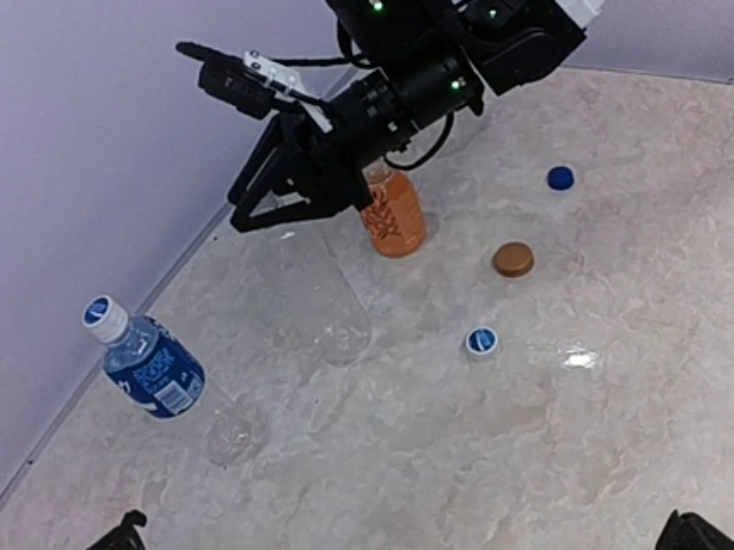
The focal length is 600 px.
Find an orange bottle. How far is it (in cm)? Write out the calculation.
Position in the image: (392, 220)
Endpoints: (364, 219), (417, 198)
Apparent size = sqrt((417 - 364)^2 + (219 - 198)^2) = 57 px
Physical size: about 6.1 cm
Distance from the camera = focal length * physical size / apparent size = 600 * 6.1 / 57 = 64.2 cm
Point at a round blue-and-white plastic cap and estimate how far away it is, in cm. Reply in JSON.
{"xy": [106, 320], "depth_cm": 40.8}
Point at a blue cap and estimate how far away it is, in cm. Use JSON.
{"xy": [559, 177], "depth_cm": 67.7}
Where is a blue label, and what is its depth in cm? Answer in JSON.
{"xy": [166, 382], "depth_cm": 44.6}
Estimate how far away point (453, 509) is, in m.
0.46
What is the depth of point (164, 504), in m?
0.53
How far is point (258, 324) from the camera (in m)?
0.66
